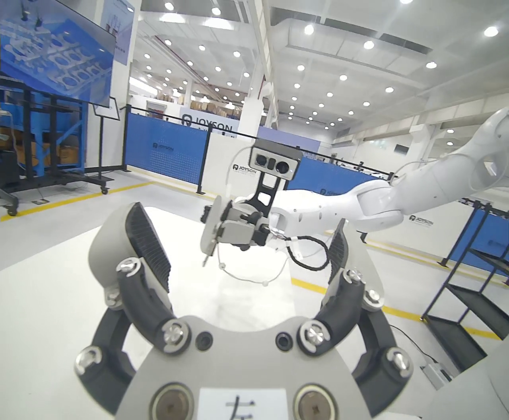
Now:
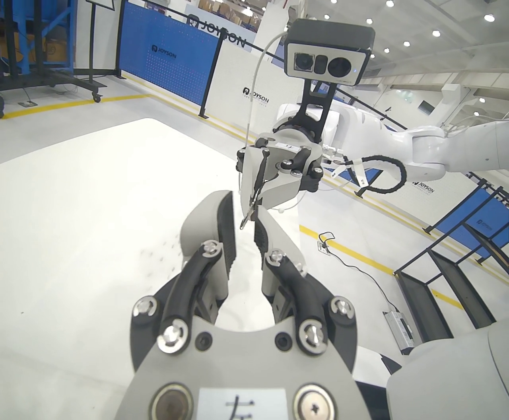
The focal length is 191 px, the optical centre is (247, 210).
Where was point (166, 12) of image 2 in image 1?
[163, 117]
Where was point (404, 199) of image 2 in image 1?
[408, 236]
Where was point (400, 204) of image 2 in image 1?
[406, 242]
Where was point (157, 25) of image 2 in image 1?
[156, 128]
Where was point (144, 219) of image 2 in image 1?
hidden
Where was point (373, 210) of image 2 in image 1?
[381, 254]
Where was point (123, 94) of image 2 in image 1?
[129, 184]
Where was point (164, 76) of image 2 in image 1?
[164, 165]
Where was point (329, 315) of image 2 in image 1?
on the gripper
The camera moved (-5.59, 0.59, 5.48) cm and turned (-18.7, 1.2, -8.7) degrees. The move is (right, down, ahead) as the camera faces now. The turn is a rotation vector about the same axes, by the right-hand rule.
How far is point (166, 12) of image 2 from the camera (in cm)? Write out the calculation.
In image 1: (163, 117)
Lens distortion: too large to triangulate
Depth ≈ 252.7 cm
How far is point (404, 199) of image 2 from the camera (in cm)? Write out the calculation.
In image 1: (408, 236)
Lens distortion: too large to triangulate
Depth ≈ 329.2 cm
